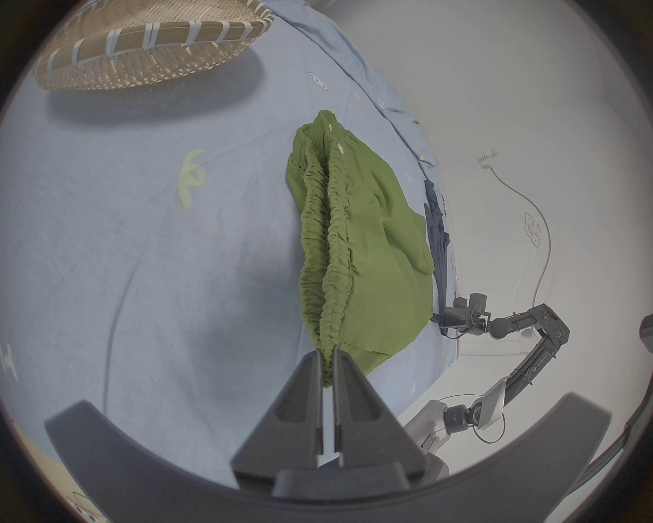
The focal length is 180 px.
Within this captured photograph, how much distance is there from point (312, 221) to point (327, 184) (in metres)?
0.041

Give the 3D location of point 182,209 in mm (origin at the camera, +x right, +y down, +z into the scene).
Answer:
(-105, -39, 104)

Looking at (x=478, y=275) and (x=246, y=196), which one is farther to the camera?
(x=478, y=275)

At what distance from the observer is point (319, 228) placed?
0.131 metres

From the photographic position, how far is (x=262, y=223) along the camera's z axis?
151mm

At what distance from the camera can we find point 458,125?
1.171 metres

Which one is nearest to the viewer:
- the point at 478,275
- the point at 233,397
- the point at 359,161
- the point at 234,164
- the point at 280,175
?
the point at 233,397

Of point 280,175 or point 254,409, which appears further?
point 280,175

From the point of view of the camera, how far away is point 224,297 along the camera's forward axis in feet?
0.390

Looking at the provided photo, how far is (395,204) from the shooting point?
0.754 ft

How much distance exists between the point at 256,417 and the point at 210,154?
227mm

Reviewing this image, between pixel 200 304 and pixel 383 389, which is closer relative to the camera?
pixel 200 304

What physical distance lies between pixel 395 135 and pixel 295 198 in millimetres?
635

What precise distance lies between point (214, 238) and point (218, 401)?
12.3 cm

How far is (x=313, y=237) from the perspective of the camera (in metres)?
0.127

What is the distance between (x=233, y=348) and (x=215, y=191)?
12.4cm

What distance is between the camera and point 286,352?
0.145 meters

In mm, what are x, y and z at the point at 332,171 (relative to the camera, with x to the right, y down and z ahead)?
(5, -77, 140)

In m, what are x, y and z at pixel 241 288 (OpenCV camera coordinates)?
(-0.066, 0.020, 0.130)

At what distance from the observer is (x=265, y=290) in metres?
0.144

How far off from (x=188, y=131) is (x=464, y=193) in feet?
4.872

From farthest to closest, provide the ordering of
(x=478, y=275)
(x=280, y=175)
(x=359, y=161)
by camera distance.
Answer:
(x=478, y=275) > (x=359, y=161) > (x=280, y=175)

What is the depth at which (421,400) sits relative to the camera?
0.431 meters
